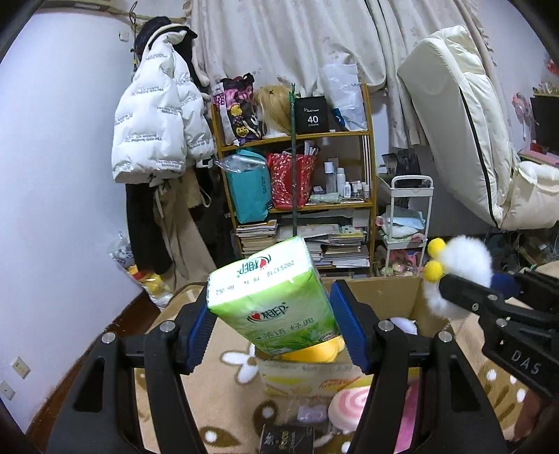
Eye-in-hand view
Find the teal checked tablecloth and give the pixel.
I'd need a view that shows the teal checked tablecloth, and this one doesn't.
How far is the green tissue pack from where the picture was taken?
0.087 meters
